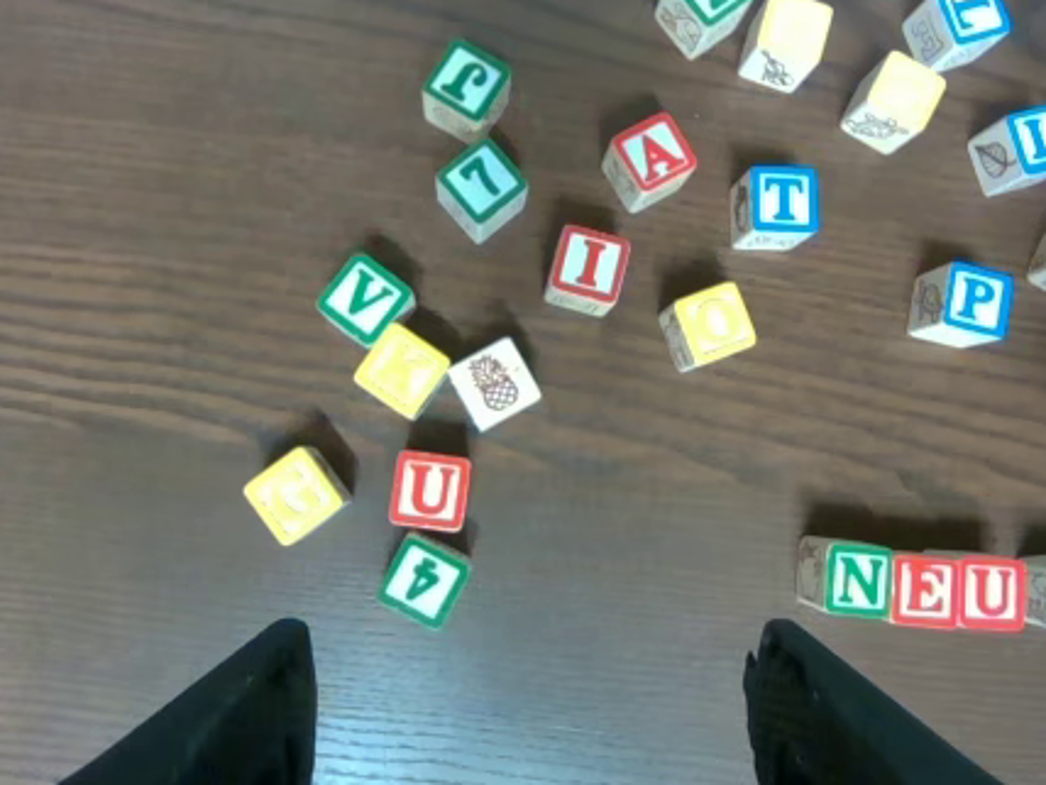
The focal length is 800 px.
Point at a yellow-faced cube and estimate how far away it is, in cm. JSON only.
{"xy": [404, 368], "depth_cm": 33.2}
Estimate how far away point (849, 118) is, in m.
0.380
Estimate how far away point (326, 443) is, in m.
0.356
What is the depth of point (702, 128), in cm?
38.4
